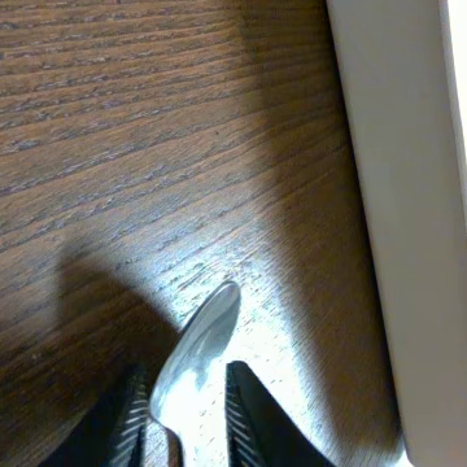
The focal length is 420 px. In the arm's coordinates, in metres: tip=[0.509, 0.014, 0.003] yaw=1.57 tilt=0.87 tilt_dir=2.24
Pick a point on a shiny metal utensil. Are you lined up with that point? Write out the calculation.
Shiny metal utensil: at (190, 388)
Going straight down, the gripper lands at: (155, 372)
Error right in the picture: about 0.012 m
Error up in the picture: about -0.006 m
Picture right, in the arm's axes = (cos(yaw), sin(yaw)) = (cos(1.57), sin(1.57)) = (0.001, 1.000)
Picture up, in the arm's axes = (-sin(yaw), cos(yaw)) = (-1.000, 0.001)
Move = error right * picture right + error up * picture up = 0.012 * (0.001, 1.000) + (-0.006) * (-1.000, 0.001) = (0.006, 0.012) m
Target = tip + move = (0.509, 0.014) + (0.006, 0.012) = (0.515, 0.026) m
Length of the move = sqrt(0.006^2 + 0.012^2) = 0.013 m
Lined up (within 0.02 m)? 0.013 < 0.02, so yes
